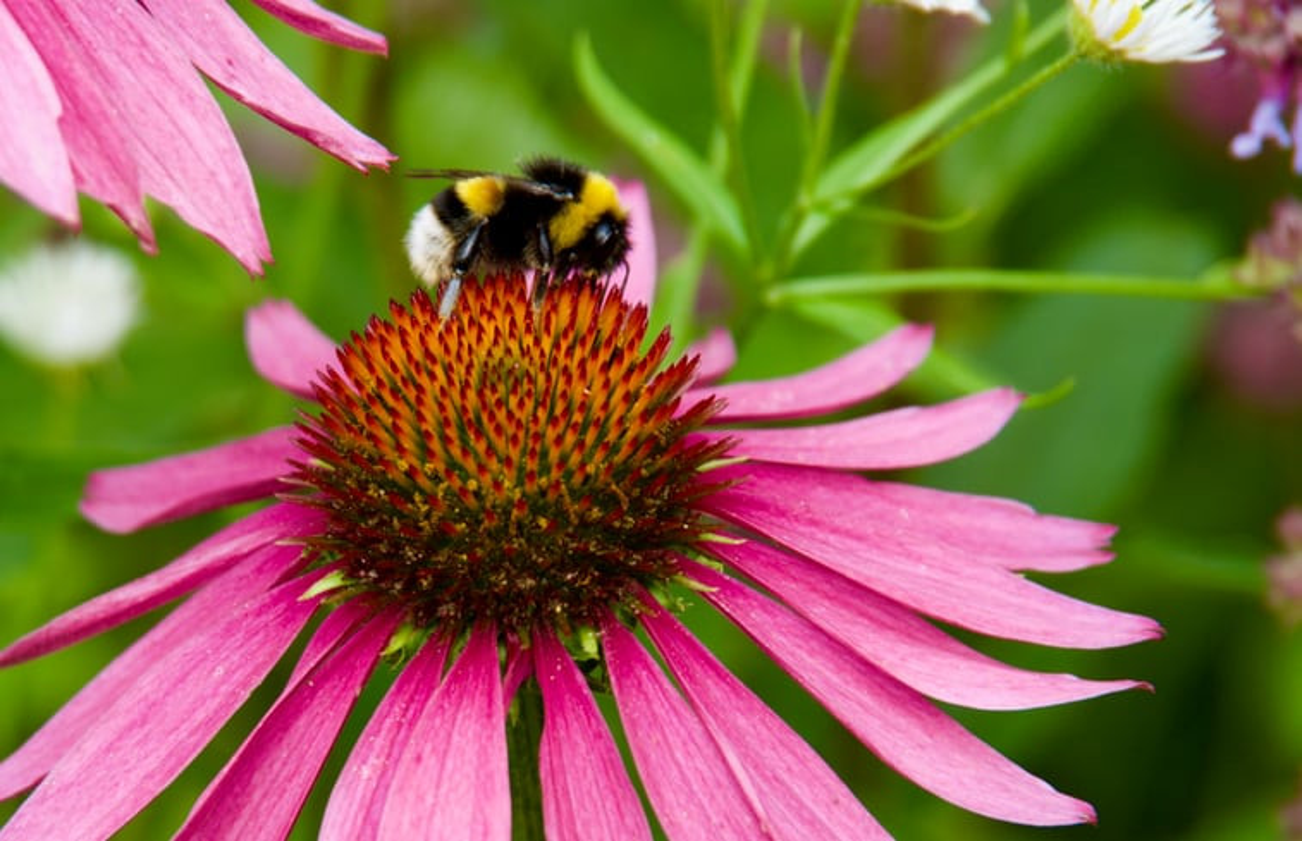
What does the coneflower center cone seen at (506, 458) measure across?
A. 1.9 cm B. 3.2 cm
B
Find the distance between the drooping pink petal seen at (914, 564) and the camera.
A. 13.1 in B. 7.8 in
B
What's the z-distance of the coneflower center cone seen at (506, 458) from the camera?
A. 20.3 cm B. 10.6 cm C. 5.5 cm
A
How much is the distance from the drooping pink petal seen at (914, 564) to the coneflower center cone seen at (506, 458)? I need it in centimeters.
3.1 cm.
